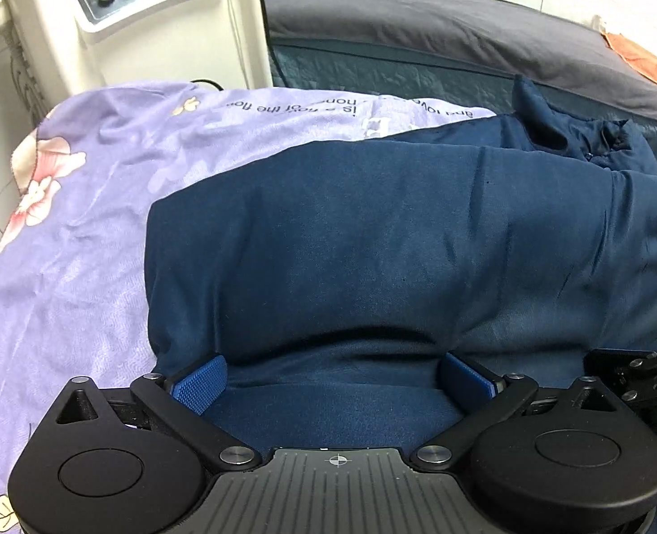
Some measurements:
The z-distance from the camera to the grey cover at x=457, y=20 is 54.1 centimetres.
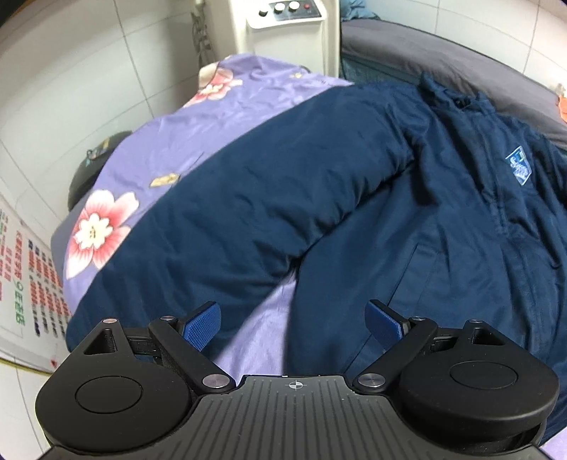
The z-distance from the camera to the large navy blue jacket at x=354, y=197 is 27.3 centimetres.
